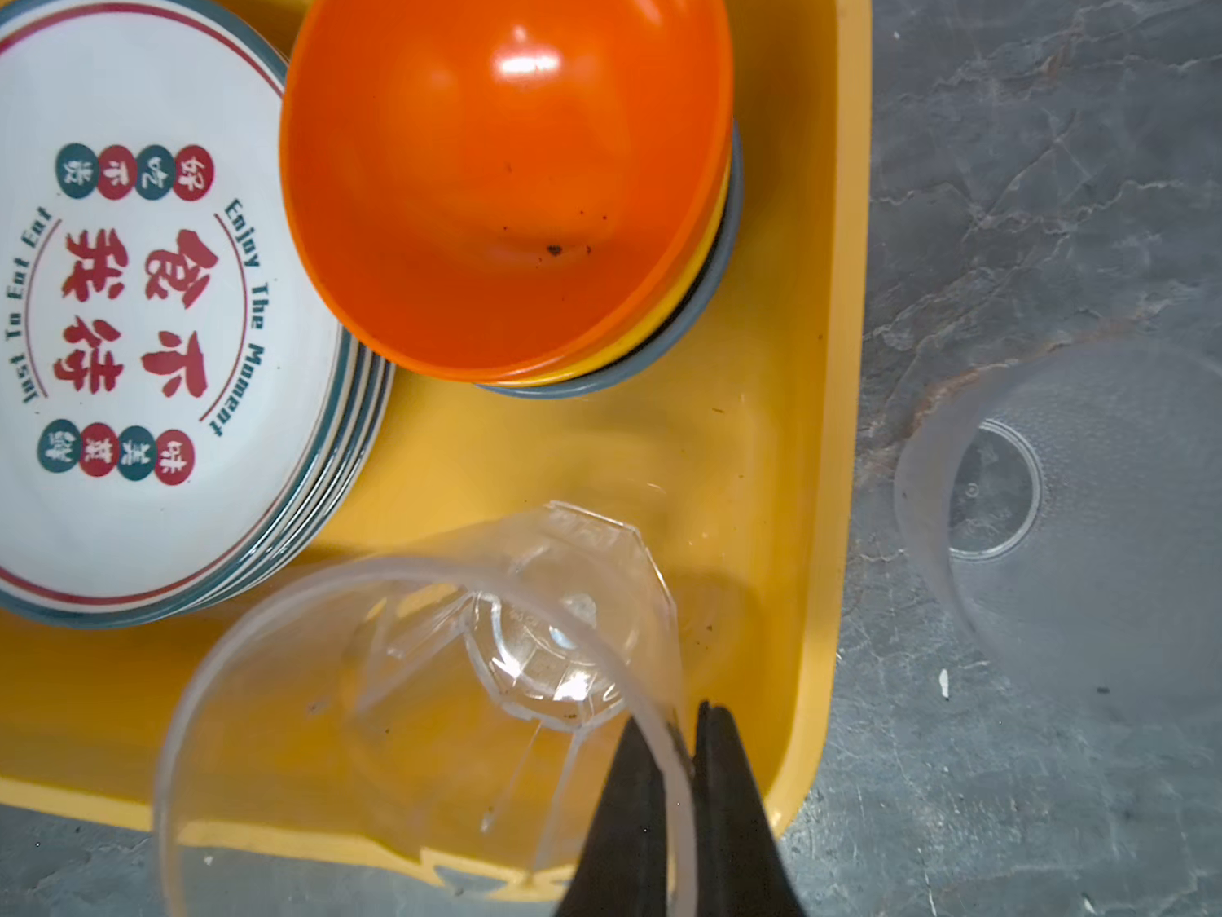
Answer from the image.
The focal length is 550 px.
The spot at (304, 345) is 3.8 centimeters above the tabletop.
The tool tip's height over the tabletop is 10.8 centimeters.
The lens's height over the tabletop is 20.2 centimeters.
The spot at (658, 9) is 8.4 centimeters above the tabletop.
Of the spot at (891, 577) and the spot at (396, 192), the spot at (396, 192) is higher.
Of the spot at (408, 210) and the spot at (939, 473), the spot at (408, 210) is higher.
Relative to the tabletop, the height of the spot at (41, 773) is 7.1 centimeters.
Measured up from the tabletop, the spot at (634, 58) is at 7.6 centimeters.
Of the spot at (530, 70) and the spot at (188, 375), the spot at (188, 375) is lower.
